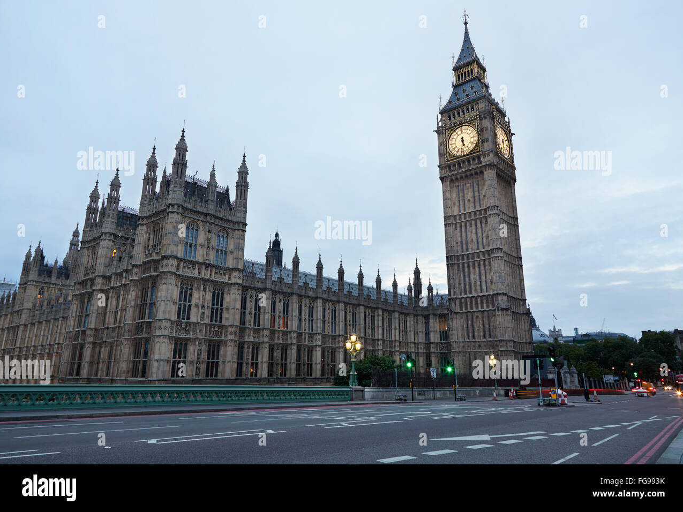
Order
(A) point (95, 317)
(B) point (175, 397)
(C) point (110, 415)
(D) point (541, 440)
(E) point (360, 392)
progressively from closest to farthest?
(D) point (541, 440), (C) point (110, 415), (B) point (175, 397), (E) point (360, 392), (A) point (95, 317)

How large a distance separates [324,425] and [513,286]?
5999 centimetres

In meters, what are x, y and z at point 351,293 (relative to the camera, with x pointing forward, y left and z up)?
(57.27, -1.43, -5.29)

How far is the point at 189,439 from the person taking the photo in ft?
33.1

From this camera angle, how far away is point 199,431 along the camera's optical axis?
11.6 meters

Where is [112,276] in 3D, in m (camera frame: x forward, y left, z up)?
(45.34, 25.28, -2.28)

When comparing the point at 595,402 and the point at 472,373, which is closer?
the point at 595,402

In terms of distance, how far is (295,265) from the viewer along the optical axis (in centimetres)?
4815

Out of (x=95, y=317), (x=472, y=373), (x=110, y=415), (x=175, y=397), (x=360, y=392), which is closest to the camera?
(x=110, y=415)

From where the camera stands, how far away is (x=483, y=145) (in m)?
69.0

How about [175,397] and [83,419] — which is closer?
[83,419]

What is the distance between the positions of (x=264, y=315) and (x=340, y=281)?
13351mm

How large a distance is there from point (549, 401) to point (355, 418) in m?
20.0

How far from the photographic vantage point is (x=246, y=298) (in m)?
43.8

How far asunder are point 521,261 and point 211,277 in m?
53.7

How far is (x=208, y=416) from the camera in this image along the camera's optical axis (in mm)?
18277

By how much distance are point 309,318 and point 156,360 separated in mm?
19631

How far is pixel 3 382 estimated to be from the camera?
206ft

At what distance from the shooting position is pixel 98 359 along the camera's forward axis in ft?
145

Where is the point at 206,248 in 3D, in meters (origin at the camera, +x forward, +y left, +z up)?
(39.97, 13.13, 0.75)

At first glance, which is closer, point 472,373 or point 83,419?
point 83,419

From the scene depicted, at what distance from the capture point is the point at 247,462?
7.22m

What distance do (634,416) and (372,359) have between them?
28.2 meters
